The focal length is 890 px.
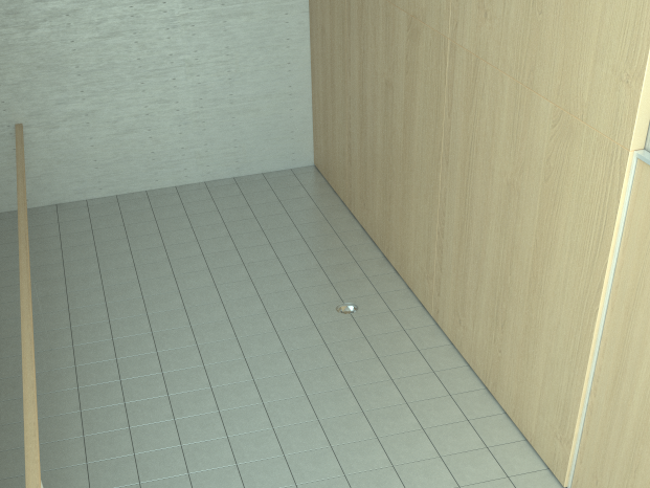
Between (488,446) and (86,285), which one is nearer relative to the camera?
(488,446)

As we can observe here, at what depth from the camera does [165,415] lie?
6.23m

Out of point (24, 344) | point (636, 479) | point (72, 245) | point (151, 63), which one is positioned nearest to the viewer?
point (636, 479)

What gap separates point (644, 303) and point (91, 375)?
4060mm

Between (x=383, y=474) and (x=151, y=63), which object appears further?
(x=151, y=63)

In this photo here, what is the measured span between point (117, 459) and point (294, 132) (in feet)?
17.5

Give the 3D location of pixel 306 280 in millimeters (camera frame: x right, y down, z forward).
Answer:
(-164, 314, 8047)

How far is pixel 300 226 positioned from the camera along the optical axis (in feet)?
29.8

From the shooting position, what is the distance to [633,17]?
14.6 feet

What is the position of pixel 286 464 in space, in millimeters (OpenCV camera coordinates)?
(-242, 1392, 5671)

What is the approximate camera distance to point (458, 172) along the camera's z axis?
258 inches

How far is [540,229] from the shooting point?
5.44m

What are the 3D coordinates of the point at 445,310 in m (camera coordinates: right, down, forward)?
(0.92, 0.51, 7.04)

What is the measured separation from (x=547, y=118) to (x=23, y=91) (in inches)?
233

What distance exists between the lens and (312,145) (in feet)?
34.3

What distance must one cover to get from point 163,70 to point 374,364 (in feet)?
14.4

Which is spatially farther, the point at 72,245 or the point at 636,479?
the point at 72,245

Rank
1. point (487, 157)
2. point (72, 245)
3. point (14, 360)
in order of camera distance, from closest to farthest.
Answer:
point (487, 157)
point (14, 360)
point (72, 245)

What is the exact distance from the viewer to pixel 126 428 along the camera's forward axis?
20.0 feet

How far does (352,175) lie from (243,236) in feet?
3.90

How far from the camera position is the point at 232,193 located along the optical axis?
9931 mm

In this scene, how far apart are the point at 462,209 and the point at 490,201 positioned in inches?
18.9

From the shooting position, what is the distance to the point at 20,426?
6152 millimetres
